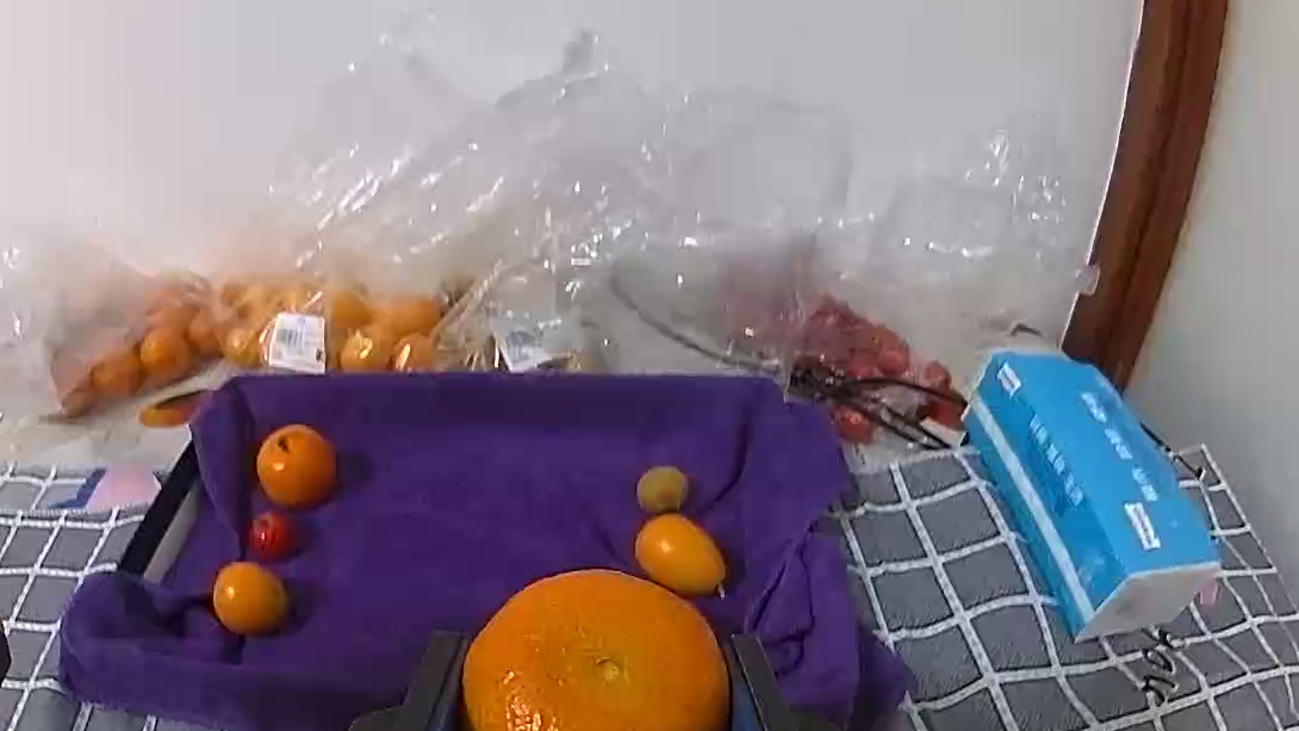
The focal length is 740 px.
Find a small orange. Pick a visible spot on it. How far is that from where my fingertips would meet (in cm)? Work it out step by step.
Where the fingertips would meet: pixel (602, 670), depth: about 12.9 cm
Small orange: pixel (591, 680), depth: about 9.8 cm
Forward = object depth - fingertip depth = 9.8 - 12.9 = -3.1 cm
Right of the fingertips: about -0.2 cm
Down from the fingertips: about -0.7 cm
Distance = sqrt(forward^2 + right^2 + down^2) = sqrt((-3.1)^2 + (-0.2)^2 + (-0.7)^2) = 3.2 cm
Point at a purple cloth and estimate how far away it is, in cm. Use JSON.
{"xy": [472, 487], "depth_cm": 38.3}
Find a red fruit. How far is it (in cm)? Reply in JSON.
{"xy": [273, 540], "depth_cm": 33.5}
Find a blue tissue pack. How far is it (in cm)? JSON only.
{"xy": [1120, 546], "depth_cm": 26.9}
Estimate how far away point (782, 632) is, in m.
0.291
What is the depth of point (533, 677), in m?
0.099
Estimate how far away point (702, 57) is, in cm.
44.1
